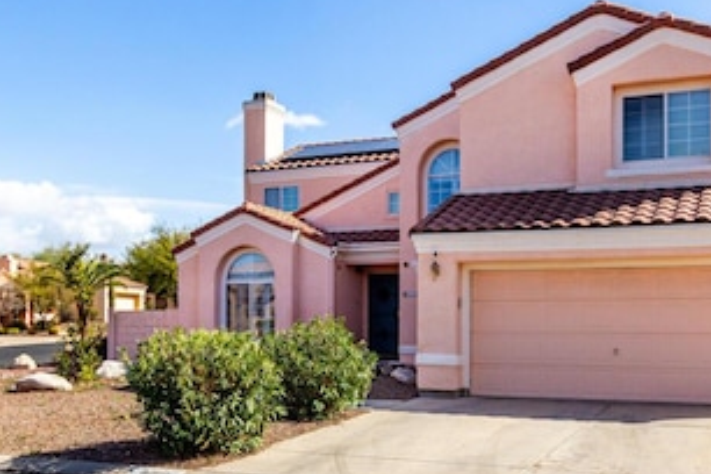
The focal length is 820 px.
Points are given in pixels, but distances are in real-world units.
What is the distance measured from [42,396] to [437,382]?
7.64m

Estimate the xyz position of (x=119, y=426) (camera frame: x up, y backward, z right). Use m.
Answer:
(-2.74, -11.72, -3.40)

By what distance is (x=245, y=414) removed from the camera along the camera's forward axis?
9.66m

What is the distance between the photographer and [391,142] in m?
27.3

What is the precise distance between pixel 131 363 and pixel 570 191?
9.38 meters

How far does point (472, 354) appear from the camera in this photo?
15.2 m

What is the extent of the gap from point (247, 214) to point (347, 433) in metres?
9.58

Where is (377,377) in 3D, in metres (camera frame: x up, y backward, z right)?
(-2.93, -16.76, 0.46)

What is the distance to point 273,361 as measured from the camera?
11528mm

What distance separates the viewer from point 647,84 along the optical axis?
15.4 m

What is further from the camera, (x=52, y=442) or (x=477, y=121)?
(x=477, y=121)

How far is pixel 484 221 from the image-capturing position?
15089 mm

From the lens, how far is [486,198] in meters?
16.5

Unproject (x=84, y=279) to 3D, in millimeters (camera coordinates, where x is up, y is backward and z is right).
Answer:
(-1079, -20090, -6549)

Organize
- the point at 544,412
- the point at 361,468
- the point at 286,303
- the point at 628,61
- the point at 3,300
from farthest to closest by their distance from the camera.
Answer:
the point at 3,300 > the point at 286,303 > the point at 628,61 > the point at 544,412 > the point at 361,468

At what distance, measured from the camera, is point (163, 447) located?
9679mm

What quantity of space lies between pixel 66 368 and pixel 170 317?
3250 millimetres

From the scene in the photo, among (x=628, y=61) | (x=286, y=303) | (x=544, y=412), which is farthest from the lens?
(x=286, y=303)

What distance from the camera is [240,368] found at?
32.1ft

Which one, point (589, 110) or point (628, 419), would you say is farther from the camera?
point (589, 110)

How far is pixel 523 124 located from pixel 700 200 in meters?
4.18

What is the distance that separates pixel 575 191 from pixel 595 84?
2.03 metres

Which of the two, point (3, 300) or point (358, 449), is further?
point (3, 300)
